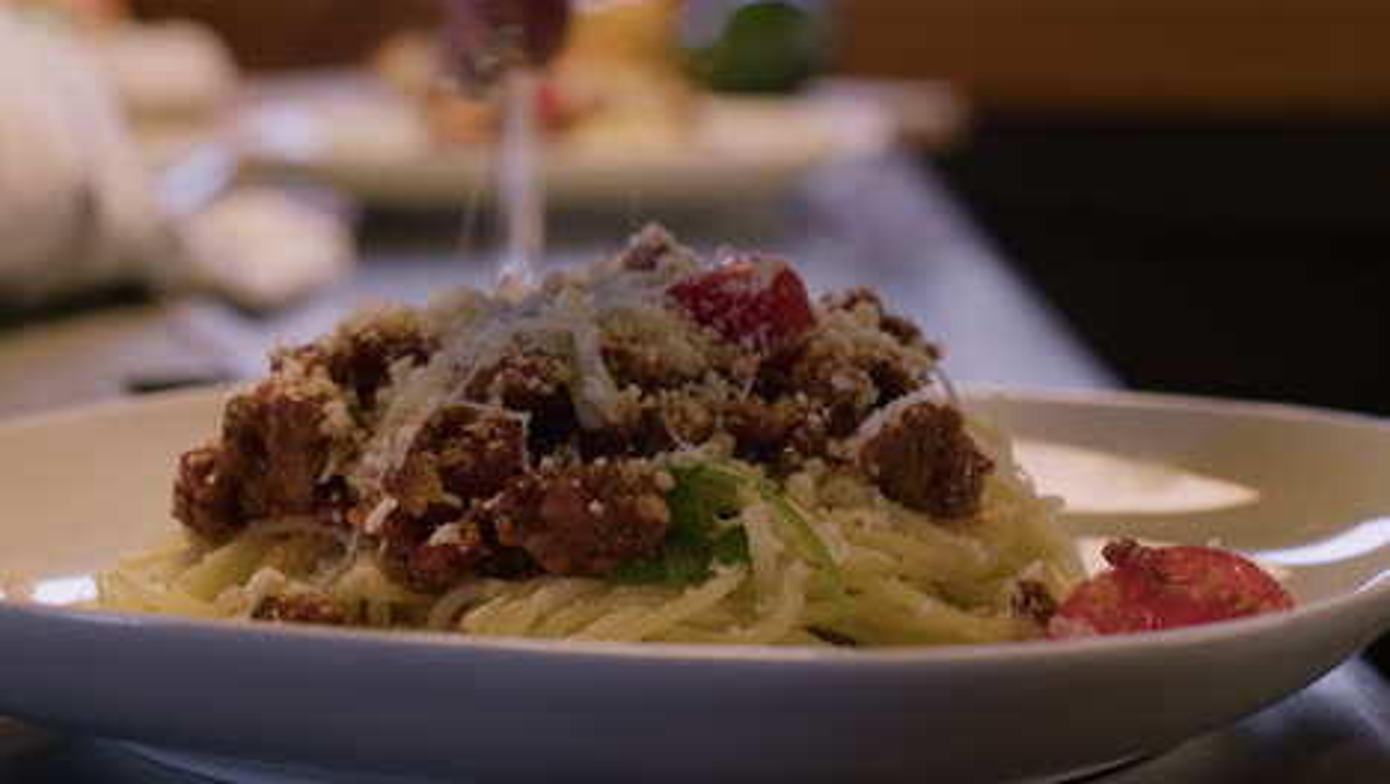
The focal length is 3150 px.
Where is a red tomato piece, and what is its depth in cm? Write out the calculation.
Location: (1165, 592)
Opposite edges: (1058, 610), (1275, 580)
Span in pixels = √((1275 − 1058)² + (610 − 580)²) = 219 px
Physical span ≈ 3.7 cm
Depth = focal length × physical span / span in pixels = 3150 × 3.7 / 219 = 53.2 cm
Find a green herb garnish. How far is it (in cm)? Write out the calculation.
Location: (711, 539)
Opposite edges: (610, 574), (812, 530)
Span in pixels = √((812 − 610)² + (574 − 530)²) = 207 px
Physical span ≈ 3.7 cm
Depth = focal length × physical span / span in pixels = 3150 × 3.7 / 207 = 56.3 cm
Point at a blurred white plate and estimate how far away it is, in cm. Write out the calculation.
Location: (571, 173)
Opposite edges: (239, 138), (880, 149)
Span in pixels = √((880 − 239)² + (149 − 138)²) = 641 px
Physical span ≈ 25.4 cm
Depth = focal length × physical span / span in pixels = 3150 × 25.4 / 641 = 124.8 cm
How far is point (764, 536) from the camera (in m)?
0.554
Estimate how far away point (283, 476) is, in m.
0.581
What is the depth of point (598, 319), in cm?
58.3
